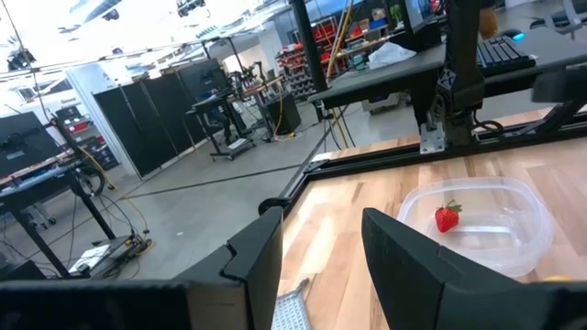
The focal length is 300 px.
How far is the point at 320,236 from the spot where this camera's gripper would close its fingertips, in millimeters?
551

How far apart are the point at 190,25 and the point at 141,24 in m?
0.869

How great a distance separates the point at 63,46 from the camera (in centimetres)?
482.1

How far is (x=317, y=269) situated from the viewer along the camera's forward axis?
55.3cm

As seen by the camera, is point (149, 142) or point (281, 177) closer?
point (281, 177)

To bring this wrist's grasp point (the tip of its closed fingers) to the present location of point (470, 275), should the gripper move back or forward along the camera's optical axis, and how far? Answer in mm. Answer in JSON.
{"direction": "back", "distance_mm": 50}

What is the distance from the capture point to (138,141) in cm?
525.9

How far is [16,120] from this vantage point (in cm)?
277.2

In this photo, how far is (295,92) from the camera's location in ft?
17.432

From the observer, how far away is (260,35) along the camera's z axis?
6046 mm

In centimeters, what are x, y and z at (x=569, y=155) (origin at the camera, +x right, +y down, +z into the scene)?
(54.8, -2.6, 58.8)

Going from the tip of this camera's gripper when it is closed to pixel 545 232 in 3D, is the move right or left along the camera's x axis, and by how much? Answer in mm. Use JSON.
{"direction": "right", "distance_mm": 299}

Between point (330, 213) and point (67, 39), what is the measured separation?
6068mm

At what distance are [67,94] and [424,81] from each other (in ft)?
19.509

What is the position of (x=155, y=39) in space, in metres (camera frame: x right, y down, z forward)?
(-2.695, -2.469, 5.654)

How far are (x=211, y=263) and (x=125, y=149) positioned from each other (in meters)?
5.842

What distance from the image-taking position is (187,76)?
5804 mm

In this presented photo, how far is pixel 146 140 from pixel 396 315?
596.1cm

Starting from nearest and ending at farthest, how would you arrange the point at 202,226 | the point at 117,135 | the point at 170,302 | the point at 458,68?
the point at 170,302 < the point at 458,68 < the point at 202,226 < the point at 117,135

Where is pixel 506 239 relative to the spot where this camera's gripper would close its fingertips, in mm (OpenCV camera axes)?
(312, 90, 339)

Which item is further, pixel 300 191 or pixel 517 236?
pixel 300 191

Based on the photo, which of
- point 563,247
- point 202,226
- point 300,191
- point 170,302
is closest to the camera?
point 170,302

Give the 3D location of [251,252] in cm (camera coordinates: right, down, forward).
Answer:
(-1.0, 2.0, 7.0)

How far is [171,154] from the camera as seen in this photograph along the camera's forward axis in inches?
224.33

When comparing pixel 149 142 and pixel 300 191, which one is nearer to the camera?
pixel 300 191

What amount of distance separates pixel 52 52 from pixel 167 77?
1729 millimetres

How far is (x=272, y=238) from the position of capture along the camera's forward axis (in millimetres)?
81
